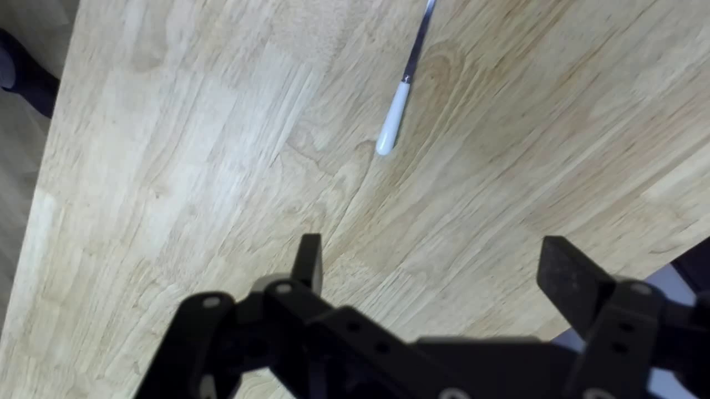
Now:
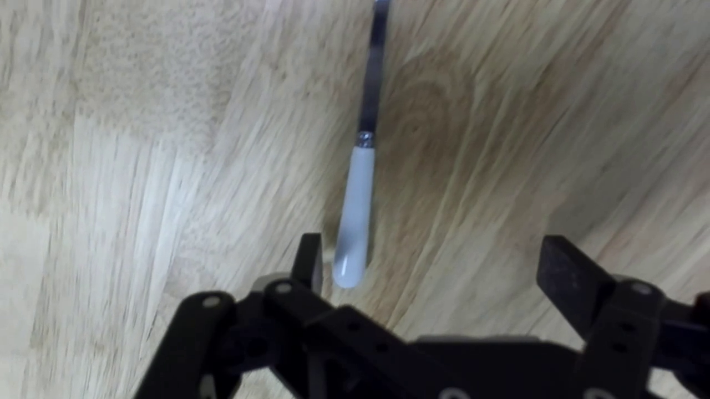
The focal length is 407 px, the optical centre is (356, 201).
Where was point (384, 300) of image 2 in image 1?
[399, 167]
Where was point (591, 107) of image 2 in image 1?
[520, 82]
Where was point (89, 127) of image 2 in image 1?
[272, 48]
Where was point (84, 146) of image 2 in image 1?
[267, 57]
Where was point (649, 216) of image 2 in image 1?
[542, 145]
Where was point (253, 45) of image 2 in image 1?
[362, 22]
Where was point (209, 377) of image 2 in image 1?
on the gripper
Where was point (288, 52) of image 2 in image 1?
[378, 29]
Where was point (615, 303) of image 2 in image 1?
on the gripper
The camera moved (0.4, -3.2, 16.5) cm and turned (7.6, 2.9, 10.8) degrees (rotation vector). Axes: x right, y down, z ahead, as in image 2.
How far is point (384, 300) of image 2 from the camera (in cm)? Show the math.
Match in image 1: (399, 167)
Lens distortion: small
With the camera's turn undone = (399, 167) rotated by (-7.6, -2.9, -10.8) degrees = (376, 215)
Shift in y = 215 - 300 = -85 px
Pixels from centre = 215 - 201 = 14 px
Depth = (focal length * move down - pixels from centre * move ahead) / shift = (407 * (-3.2) - 14 * 16.5) / (-85) = (-1302.4 - 231) / (-85) = -1533.4 / (-85) = 18.0 cm
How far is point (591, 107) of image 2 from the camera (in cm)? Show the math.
Match in image 1: (520, 82)
Lens distortion: small
With the camera's turn undone = (520, 82) rotated by (-7.6, -2.9, -10.8) degrees = (473, 115)
Shift in x = 473 - 591 = -118 px
Pixels from centre = 473 - 356 = 117 px
Depth = (focal length * move right - pixels from centre * move ahead) / shift = (407 * 0.4 - 117 * 16.5) / (-118) = (162.8 - 1930.5) / (-118) = -1767.7 / (-118) = 15.0 cm
